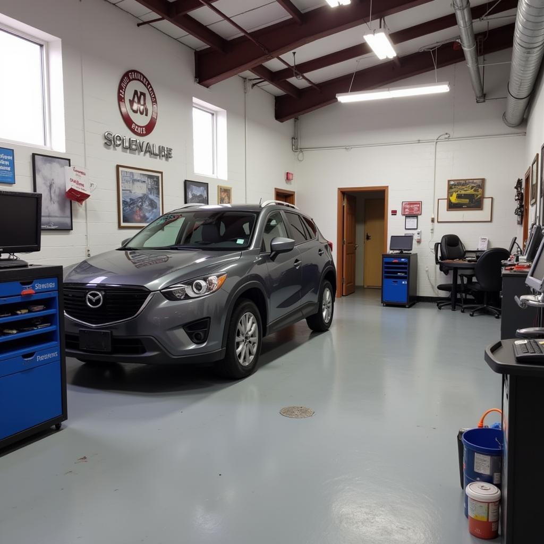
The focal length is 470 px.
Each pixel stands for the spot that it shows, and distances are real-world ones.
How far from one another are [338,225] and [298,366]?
5.96 meters

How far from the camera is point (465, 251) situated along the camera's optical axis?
8.70 m

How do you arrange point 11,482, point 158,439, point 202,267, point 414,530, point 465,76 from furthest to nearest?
point 465,76
point 202,267
point 158,439
point 11,482
point 414,530

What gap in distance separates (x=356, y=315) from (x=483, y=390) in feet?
11.9

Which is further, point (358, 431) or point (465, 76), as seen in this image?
point (465, 76)

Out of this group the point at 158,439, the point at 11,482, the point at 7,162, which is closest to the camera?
the point at 11,482

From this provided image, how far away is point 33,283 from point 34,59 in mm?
3306

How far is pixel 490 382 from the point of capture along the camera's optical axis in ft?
12.5

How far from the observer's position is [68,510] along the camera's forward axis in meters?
2.04

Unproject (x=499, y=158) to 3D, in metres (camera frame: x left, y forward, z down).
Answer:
(-4.11, 8.48, -2.05)

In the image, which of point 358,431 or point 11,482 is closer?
point 11,482

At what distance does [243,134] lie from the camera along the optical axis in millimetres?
8273

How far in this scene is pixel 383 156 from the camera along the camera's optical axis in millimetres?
9367

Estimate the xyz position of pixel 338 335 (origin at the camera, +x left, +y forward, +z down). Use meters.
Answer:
(-0.80, 5.70, 0.77)

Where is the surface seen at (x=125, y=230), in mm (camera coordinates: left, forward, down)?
(1797, 5730, -510)

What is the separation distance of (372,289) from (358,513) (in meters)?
9.21

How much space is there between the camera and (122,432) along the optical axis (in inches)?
112

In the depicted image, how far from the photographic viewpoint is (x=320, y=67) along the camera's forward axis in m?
8.12

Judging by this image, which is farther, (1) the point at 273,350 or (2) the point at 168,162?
(2) the point at 168,162

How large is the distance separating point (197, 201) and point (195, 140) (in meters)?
1.08

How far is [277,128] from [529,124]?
14.8ft

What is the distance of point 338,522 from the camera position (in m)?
1.96

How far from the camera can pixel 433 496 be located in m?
2.14
